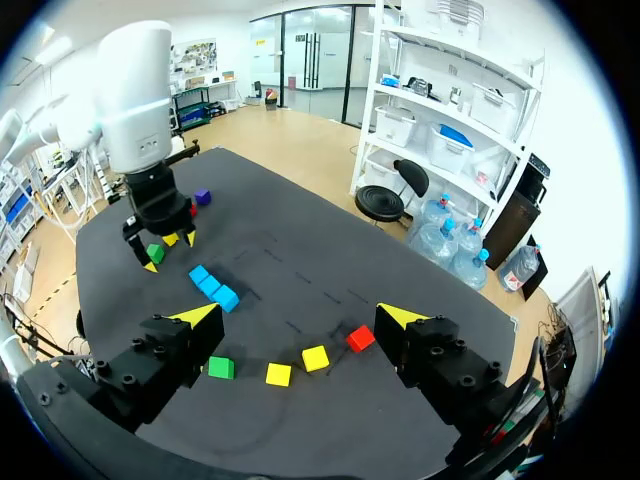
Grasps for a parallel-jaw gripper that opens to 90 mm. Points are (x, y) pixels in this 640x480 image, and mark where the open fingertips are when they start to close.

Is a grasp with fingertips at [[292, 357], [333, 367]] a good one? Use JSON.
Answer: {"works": true}

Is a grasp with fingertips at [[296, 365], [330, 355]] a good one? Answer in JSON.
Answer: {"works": true}

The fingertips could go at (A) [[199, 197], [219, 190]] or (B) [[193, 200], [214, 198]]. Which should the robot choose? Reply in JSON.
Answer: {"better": "B", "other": "finger_hits_object"}

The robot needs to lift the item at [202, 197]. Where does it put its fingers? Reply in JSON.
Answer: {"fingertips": [[193, 203], [214, 195]]}

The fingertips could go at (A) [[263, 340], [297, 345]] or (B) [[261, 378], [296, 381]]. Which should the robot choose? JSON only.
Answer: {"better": "B", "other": "misses"}

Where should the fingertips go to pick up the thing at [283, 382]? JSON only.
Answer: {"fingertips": [[262, 372], [297, 378]]}

